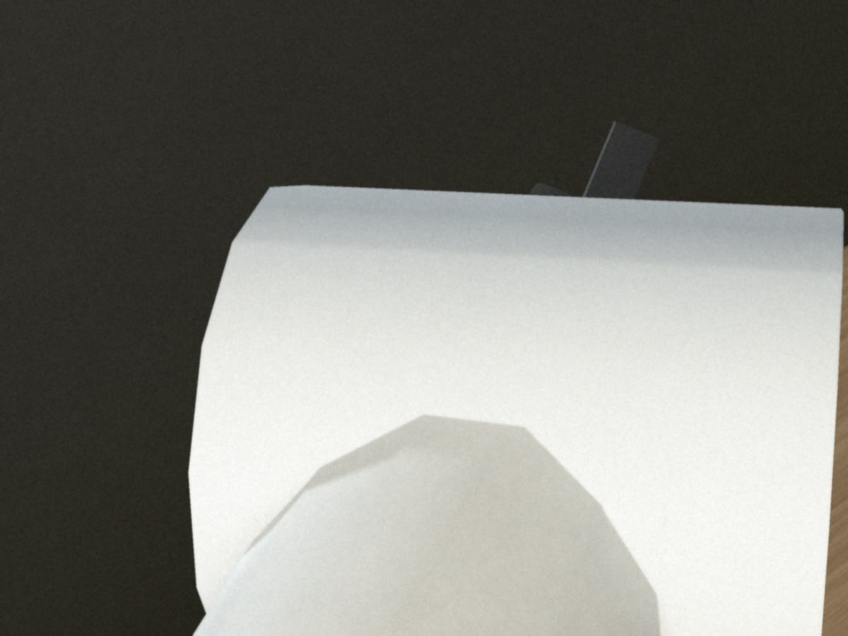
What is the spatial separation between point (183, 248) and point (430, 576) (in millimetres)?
754

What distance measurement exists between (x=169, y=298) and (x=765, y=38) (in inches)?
18.51

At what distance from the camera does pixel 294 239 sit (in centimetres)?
21.1

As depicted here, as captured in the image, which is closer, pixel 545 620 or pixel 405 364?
pixel 545 620

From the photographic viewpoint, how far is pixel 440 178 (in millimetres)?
1008

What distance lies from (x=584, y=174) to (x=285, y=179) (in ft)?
0.854

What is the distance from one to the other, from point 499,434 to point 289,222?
4.5 centimetres

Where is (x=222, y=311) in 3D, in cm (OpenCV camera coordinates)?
(-2.6, -0.1, 20.5)

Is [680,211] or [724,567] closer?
[724,567]

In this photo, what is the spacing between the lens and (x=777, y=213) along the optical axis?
0.207 metres

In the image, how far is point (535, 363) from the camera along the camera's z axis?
0.634 feet

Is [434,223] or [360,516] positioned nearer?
[360,516]

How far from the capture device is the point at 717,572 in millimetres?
188

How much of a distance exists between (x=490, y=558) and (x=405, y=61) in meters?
0.757

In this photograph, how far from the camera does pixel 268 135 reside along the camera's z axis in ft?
2.922

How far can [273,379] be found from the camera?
20.0 centimetres

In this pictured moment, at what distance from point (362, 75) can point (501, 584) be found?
2.445 ft

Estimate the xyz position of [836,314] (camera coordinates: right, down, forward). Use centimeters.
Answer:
(5.0, 0.0, 19.0)

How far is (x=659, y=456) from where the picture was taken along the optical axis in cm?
18.8

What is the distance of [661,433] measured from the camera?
7.42 inches

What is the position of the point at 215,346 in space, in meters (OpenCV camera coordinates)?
(-0.027, 0.004, 0.202)
